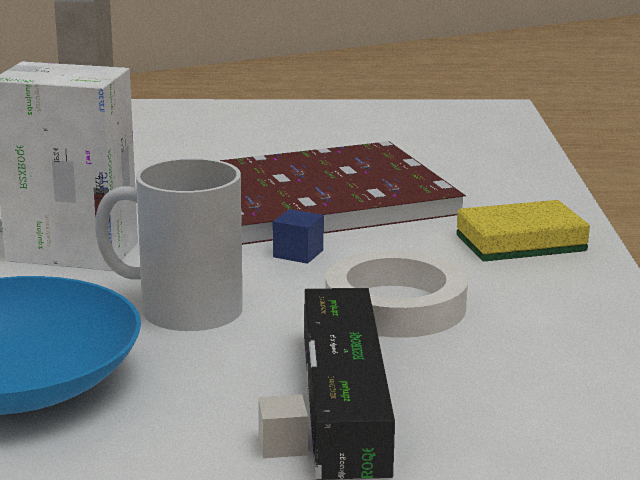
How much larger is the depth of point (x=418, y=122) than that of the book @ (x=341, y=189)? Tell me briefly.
Something like 25.9 centimetres.
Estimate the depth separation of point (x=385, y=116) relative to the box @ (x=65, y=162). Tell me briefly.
Roughly 43.8 centimetres farther from the camera.
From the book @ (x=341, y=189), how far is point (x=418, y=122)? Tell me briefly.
Roughly 28.7 centimetres.
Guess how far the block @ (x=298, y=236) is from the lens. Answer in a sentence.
The block @ (x=298, y=236) sits about 105.2 centimetres away.
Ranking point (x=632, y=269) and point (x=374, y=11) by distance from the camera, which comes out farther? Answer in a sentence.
Point (x=374, y=11) is deeper.
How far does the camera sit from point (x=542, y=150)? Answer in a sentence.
It's about 134.0 centimetres away.
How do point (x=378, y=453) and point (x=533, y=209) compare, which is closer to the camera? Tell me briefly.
Looks like point (x=378, y=453).
